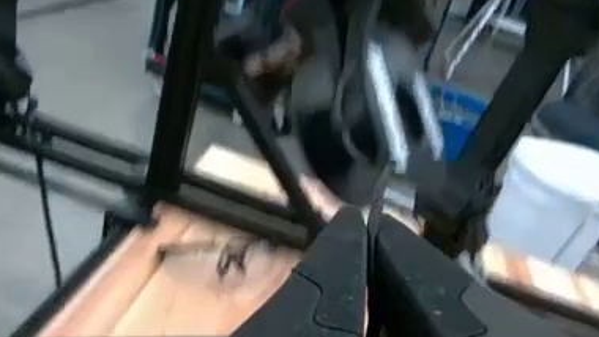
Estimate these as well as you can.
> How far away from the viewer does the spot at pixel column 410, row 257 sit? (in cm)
Roughly 8cm from the viewpoint.
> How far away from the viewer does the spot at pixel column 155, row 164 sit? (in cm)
Roughly 64cm from the viewpoint.
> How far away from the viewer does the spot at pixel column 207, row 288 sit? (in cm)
Roughly 56cm from the viewpoint.
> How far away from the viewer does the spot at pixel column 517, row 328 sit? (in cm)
Roughly 6cm from the viewpoint.
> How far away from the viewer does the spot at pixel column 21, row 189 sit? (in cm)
Roughly 174cm from the viewpoint.
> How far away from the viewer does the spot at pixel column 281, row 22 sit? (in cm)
Roughly 28cm from the viewpoint.
